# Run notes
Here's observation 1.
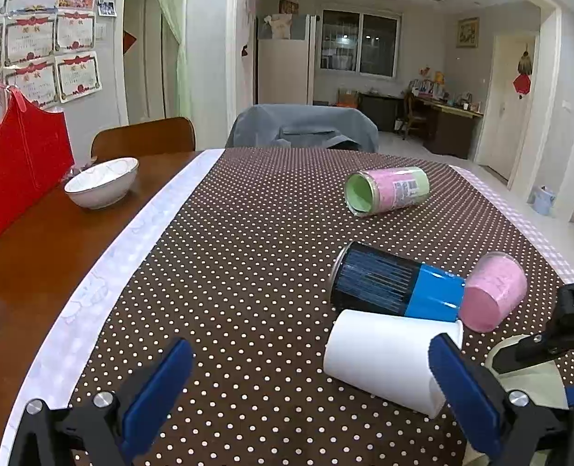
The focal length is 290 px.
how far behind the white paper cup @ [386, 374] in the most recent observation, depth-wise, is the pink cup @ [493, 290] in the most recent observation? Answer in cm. Roughly 4.8 cm.
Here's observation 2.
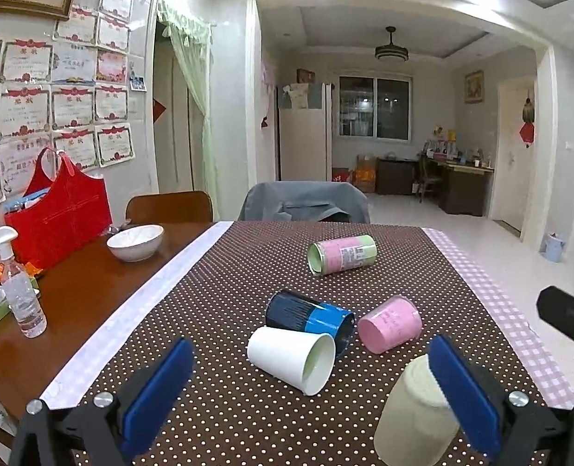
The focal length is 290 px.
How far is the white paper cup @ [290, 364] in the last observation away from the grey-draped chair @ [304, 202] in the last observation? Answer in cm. Roughly 91.6 cm.
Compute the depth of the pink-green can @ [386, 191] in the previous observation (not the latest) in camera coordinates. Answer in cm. Roughly 39.1 cm.
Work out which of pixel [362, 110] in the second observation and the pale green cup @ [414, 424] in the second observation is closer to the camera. The pale green cup @ [414, 424] in the second observation.
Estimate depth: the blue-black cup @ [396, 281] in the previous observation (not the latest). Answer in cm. Roughly 21.6 cm.
